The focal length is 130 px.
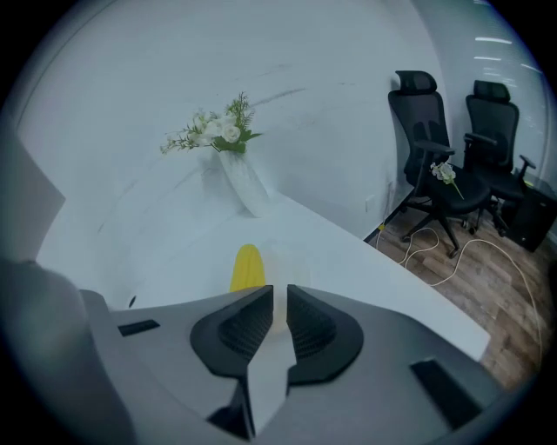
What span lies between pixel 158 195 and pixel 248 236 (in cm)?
37.6

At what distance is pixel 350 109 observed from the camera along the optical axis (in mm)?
483

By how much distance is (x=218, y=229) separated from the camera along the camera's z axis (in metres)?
0.472

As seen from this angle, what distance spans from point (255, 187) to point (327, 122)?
0.462 m

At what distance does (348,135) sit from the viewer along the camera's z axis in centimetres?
54.0

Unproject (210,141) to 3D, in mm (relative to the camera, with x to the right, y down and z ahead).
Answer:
(-161, -187, 257)

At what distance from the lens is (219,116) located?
24.0 cm

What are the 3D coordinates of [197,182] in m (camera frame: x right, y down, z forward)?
(-0.288, -0.137, 0.412)

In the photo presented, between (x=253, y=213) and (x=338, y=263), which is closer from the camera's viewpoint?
(x=338, y=263)

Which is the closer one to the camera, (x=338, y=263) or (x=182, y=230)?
(x=338, y=263)

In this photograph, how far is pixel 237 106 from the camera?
0.817 ft

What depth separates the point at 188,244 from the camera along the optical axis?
18.93 inches

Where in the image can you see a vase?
(244, 188)

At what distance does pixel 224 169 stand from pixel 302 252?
28.4cm

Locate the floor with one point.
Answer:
(487, 260)

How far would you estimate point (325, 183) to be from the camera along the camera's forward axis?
23.79 inches

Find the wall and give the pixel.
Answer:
[130,88]

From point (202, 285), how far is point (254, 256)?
0.180m

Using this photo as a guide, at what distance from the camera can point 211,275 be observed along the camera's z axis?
0.938 ft

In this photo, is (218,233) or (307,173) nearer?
(218,233)
